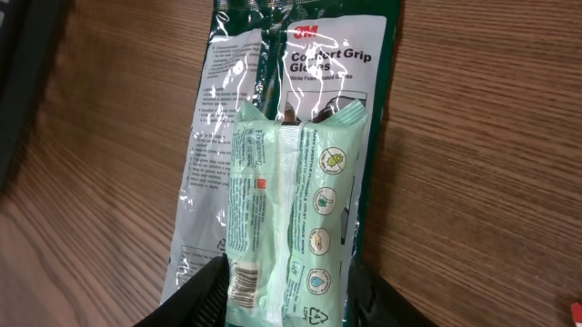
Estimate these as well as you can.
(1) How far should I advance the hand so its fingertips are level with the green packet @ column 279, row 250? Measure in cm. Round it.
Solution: around 6 cm
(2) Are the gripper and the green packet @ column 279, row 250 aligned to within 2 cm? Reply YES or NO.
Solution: NO
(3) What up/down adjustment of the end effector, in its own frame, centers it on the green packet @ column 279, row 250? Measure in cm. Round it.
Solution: down 4 cm
